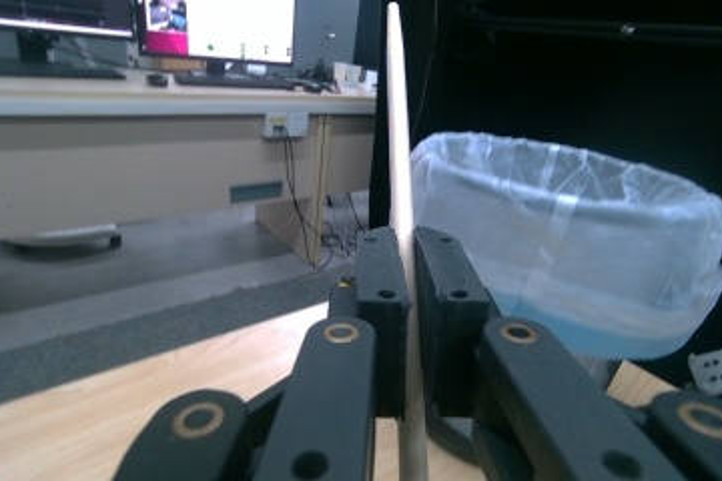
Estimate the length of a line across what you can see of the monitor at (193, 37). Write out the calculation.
True size ~ 61.6 cm
Edges: (137, 37), (293, 37)
Size in pixels = 293 - 137 = 156 px
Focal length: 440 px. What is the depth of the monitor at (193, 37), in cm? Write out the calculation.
Distance from the camera = focal length * true size / size in pixels = 440 * 61.6 / 156 = 173.7 cm
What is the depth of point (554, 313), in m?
0.299
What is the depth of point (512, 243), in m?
0.295
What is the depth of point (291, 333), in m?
0.561
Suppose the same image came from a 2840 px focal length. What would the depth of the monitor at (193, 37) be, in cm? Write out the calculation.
Distance from the camera = focal length * true size / size in pixels = 2840 * 61.6 / 156 = 1121.4 cm
